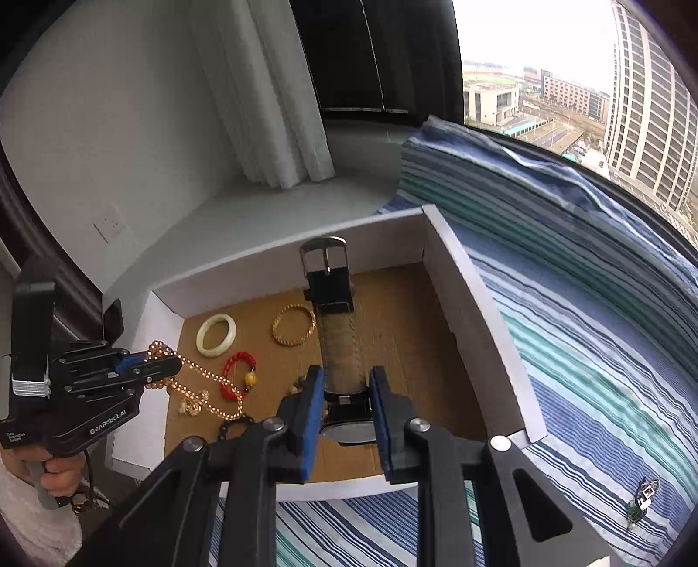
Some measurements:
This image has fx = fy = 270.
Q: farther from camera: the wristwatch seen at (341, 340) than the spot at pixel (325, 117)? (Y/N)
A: N.
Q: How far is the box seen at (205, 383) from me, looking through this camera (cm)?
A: 33.4 centimeters.
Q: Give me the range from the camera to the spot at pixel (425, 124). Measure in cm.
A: 42.5 centimeters.
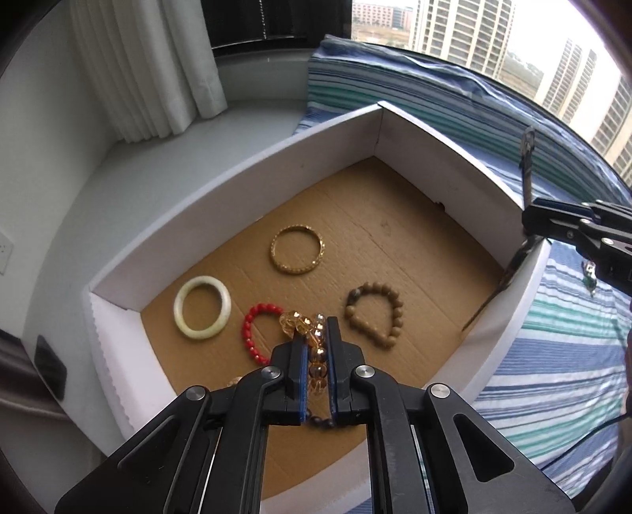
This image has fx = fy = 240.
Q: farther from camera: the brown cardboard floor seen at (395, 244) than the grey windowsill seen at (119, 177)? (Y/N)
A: N.
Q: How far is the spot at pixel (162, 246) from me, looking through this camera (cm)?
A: 22.3 centimeters.
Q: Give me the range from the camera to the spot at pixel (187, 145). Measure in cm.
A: 41.4 centimeters.
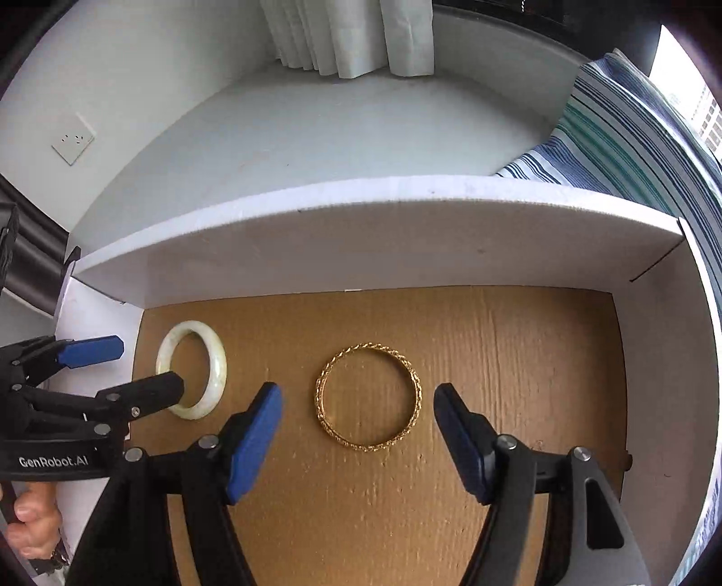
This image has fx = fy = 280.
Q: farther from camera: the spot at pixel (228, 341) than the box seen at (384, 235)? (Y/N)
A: Y.
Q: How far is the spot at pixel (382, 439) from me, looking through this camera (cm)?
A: 15.0 centimeters.
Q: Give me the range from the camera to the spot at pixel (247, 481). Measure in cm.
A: 7.0 centimeters.
